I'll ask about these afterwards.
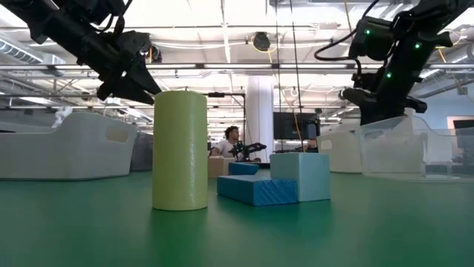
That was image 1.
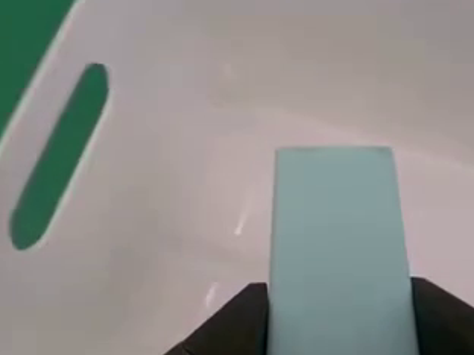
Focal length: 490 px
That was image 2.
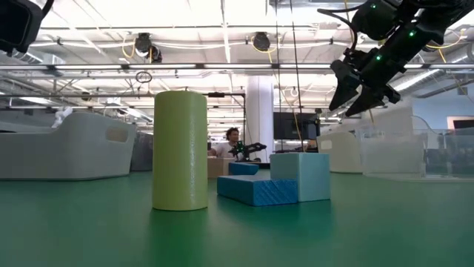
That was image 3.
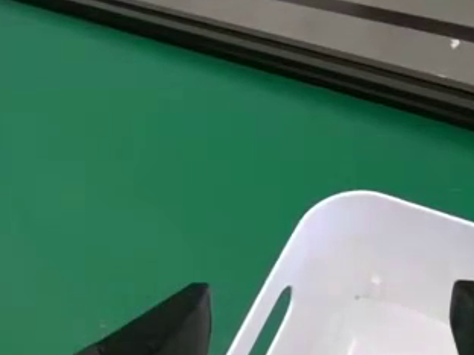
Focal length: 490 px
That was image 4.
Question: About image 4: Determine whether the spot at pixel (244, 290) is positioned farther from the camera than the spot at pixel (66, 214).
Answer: No

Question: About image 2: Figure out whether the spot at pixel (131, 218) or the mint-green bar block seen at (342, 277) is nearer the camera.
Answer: The mint-green bar block seen at (342, 277)

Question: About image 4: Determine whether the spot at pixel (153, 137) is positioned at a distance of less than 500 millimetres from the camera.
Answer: Yes

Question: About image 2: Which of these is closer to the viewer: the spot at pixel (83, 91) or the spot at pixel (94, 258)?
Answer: The spot at pixel (94, 258)

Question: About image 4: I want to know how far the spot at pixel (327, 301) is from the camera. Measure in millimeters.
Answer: About 220 millimetres

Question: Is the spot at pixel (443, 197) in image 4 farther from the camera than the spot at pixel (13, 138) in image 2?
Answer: Yes

